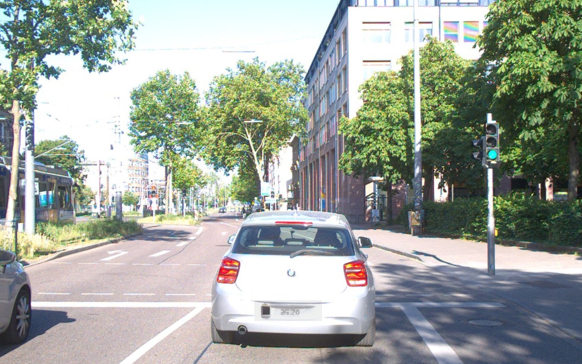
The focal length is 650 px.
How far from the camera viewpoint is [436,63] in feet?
120

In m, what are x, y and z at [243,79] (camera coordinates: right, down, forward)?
(-5.60, -11.69, 78.79)

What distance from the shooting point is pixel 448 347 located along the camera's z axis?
6.98 metres

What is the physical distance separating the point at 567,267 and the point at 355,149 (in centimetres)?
2275

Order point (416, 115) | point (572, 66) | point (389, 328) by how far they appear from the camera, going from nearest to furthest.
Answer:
point (389, 328) → point (572, 66) → point (416, 115)

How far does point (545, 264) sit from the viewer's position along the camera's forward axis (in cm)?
1616

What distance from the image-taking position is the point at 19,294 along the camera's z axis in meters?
6.90

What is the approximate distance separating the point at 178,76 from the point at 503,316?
5584 centimetres

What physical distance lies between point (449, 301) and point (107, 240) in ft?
60.5

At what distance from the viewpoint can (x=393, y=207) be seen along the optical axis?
57.9 meters

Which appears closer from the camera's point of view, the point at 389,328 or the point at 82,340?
the point at 82,340

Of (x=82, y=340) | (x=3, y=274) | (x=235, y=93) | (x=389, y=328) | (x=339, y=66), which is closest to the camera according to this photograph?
(x=3, y=274)

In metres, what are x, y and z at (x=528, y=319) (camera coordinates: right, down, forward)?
(3.27, 1.80, 8.89)

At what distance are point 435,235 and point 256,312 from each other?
83.2 feet

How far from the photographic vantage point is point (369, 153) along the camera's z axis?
3638 cm

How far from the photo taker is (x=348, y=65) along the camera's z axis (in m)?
58.8

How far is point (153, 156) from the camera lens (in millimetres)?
63260

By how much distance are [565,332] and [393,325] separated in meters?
2.10

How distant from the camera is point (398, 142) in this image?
119ft

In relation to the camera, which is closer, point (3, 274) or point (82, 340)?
point (3, 274)

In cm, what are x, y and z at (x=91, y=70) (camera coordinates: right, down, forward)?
(-563, -302, 1875)

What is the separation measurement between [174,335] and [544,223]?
1827 centimetres

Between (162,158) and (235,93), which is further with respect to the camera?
(235,93)
